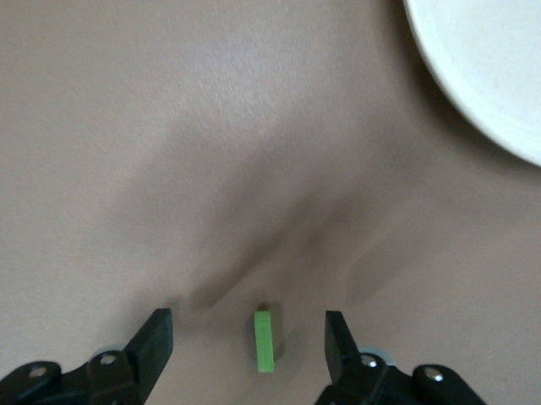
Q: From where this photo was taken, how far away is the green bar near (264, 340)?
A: 163 millimeters
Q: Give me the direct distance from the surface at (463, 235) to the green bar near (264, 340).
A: 115 millimeters
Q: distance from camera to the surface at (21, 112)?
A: 150 millimeters
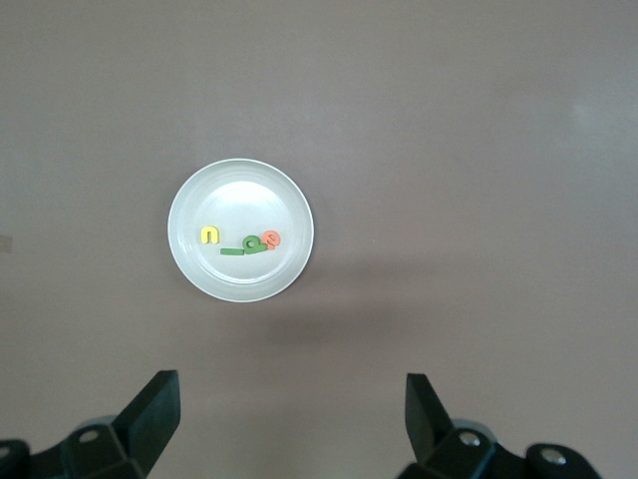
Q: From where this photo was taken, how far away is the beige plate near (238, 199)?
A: 544 millimeters
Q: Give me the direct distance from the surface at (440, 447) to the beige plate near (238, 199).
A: 479 millimeters
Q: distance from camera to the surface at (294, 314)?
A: 571 millimeters
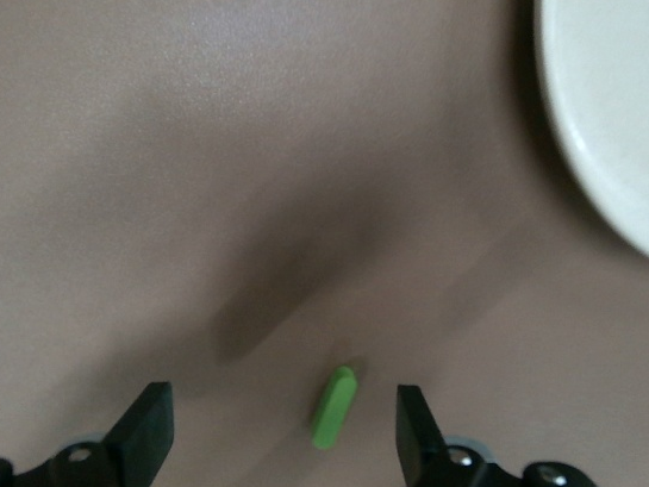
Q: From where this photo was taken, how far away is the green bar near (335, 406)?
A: 178 millimeters
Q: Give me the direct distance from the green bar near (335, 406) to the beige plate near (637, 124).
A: 155 millimeters
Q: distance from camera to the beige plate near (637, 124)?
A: 170 millimeters
